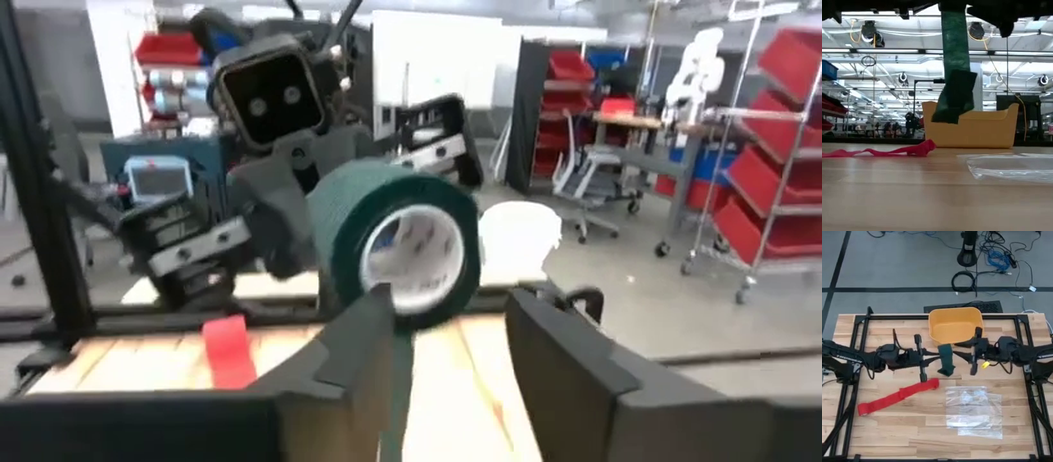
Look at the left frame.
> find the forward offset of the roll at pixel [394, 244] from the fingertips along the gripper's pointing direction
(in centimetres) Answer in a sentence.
Ignoring sideways offset, the roll at pixel [394, 244] is ahead of the fingertips along the gripper's pointing direction by 2.0cm.
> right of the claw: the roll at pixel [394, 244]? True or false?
False.
